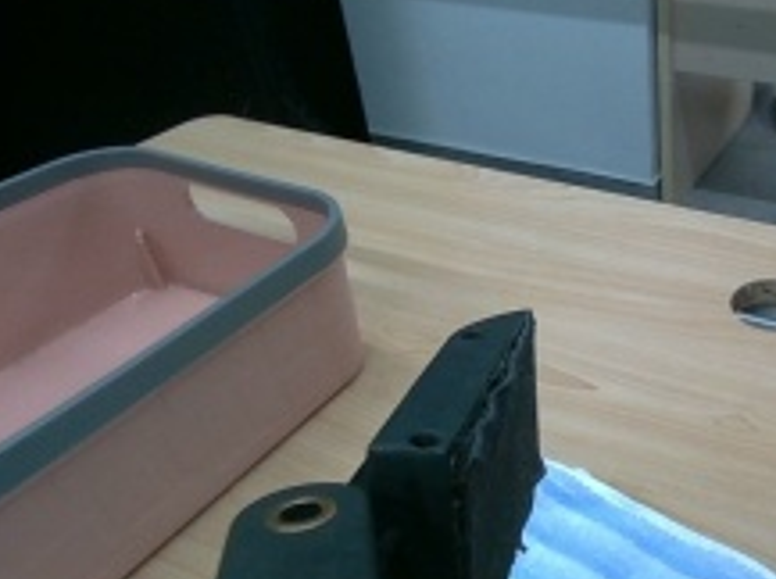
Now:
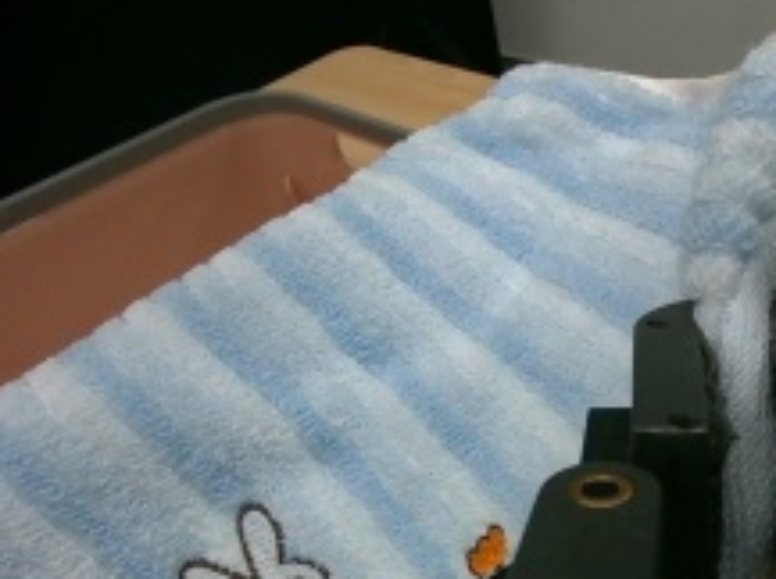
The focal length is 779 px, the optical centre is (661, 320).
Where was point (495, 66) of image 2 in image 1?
[361, 137]
